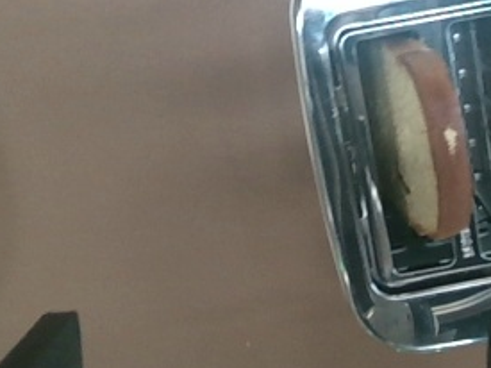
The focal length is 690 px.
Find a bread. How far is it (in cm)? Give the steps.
Location: (418, 124)
Edge pixels: (405, 38), (434, 238)
Span in the image = √((434 − 405)² + (238 − 38)²) = 202 px
Real span ≈ 10.8 cm
Depth = focal length × real span ÷ span in the image = 690 × 10.8 ÷ 202 = 36.9 cm
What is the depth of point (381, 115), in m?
0.39
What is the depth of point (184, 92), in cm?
56.3
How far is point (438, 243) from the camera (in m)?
0.41
